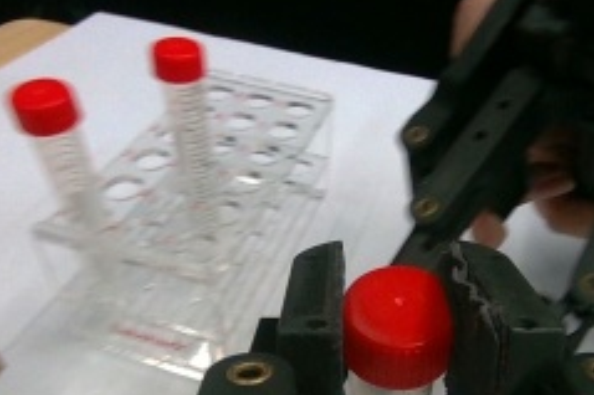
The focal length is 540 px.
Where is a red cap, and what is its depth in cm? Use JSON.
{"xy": [43, 100], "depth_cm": 17.8}
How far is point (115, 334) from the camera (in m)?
0.26
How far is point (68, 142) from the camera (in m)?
0.19
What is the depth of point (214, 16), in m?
1.11
